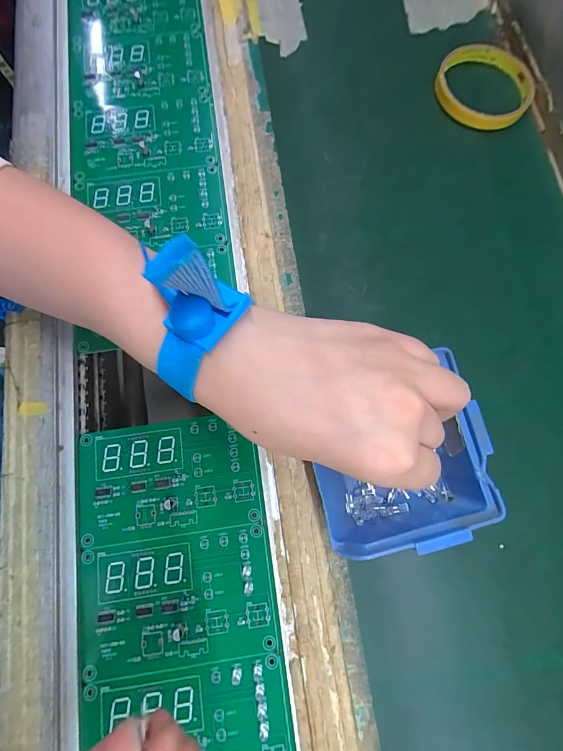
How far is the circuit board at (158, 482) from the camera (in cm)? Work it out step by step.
Edge pixels: (77, 495), (258, 470)
Physical size ≈ 12.8 cm
Apparent size = √((258 - 77)² + (495 - 470)²) = 183 px
Focal length ≈ 350 px
Distance from the camera = focal length · physical size / apparent size = 350 · 12.8 / 183 = 24.5 cm
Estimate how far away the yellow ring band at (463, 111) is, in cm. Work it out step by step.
Edge pixels: (434, 87), (535, 87)
Physical size ≈ 9.1 cm
Apparent size = 535 - 434 = 101 px
Distance from the camera = focal length · physical size / apparent size = 350 · 9.1 / 101 = 31.5 cm
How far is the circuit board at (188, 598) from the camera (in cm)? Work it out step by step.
Edge pixels: (88, 617), (271, 590)
Physical size ≈ 12.0 cm
Apparent size = √((271 - 88)² + (617 - 590)²) = 185 px
Distance from the camera = focal length · physical size / apparent size = 350 · 12.0 / 185 = 22.7 cm
